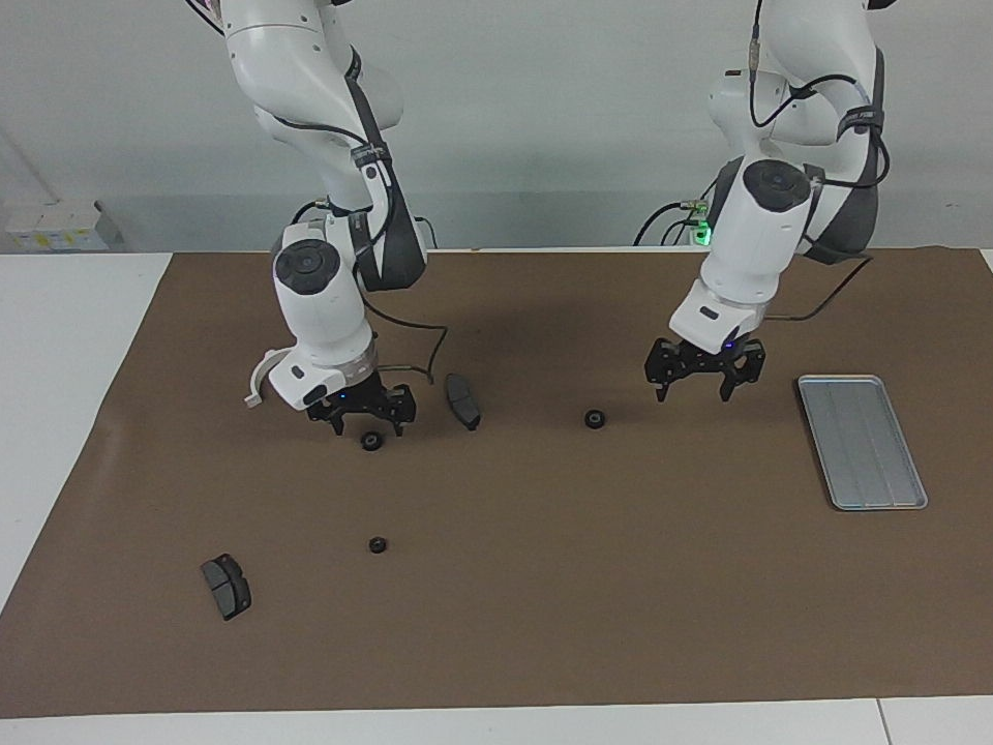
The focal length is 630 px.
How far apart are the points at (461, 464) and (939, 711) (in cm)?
70.6
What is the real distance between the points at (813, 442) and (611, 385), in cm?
33.1
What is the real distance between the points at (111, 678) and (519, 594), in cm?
51.4
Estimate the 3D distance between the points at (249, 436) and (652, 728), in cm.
71.9
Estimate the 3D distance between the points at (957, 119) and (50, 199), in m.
2.58
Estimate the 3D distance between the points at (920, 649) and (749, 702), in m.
0.24
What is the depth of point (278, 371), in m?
0.79
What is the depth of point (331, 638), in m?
0.82
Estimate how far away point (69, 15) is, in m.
1.44
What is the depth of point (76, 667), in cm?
79.3
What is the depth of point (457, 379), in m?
1.05
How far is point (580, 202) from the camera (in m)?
1.95
